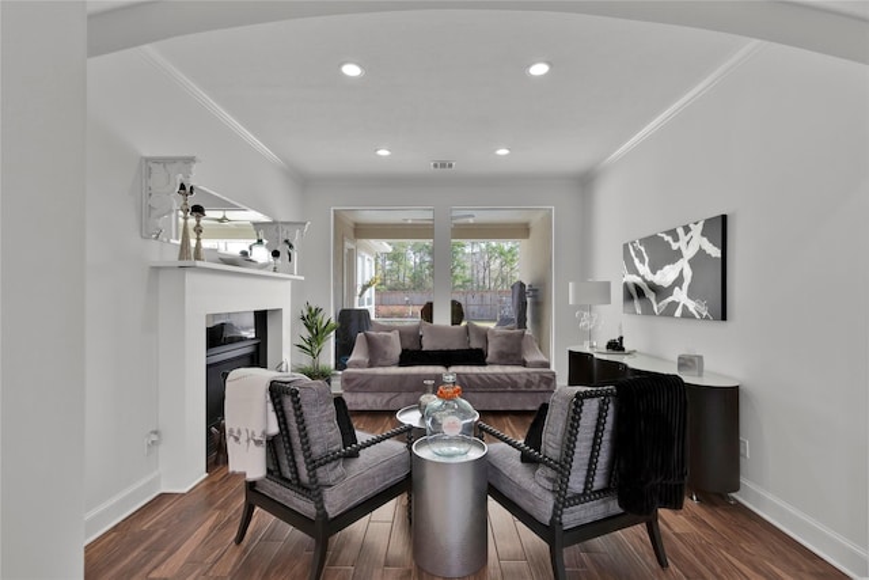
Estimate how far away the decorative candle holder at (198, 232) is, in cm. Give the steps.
Endpoints: (197, 204), (197, 260)
Physical size: about 37.5 cm
Size in the image = 260 - 204 = 56 px
Focal length: about 440 px
Depth = focal length * physical size / size in the image = 440 * 37.5 / 56 = 294.6 cm
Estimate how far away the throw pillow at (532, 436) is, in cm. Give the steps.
Endpoints: (542, 403), (530, 463)
Physical size: about 30.3 cm
Size in the image = sqrt((542 - 530)^2 + (463 - 403)^2) = 61 px
Depth = focal length * physical size / size in the image = 440 * 30.3 / 61 = 218.6 cm
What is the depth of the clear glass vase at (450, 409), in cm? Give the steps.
Endpoints: (450, 372), (450, 456)
Physical size: about 39.7 cm
Size in the image = 456 - 372 = 84 px
Depth = focal length * physical size / size in the image = 440 * 39.7 / 84 = 208.0 cm
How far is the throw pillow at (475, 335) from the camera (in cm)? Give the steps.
Endpoints: (467, 321), (487, 353)
Physical size: about 44.9 cm
Size in the image = sqrt((487 - 467)^2 + (353 - 321)^2) = 38 px
Depth = focal length * physical size / size in the image = 440 * 44.9 / 38 = 519.9 cm
